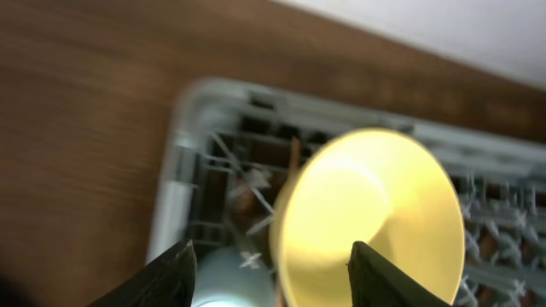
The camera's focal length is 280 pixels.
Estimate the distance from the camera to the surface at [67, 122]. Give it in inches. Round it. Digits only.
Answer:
10
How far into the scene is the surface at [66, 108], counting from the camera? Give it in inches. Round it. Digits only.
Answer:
10
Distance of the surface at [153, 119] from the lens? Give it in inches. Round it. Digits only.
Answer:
11
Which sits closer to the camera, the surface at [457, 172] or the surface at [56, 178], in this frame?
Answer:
surface at [56, 178]
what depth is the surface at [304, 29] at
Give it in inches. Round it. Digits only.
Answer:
12
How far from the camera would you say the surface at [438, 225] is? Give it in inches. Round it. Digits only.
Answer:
7
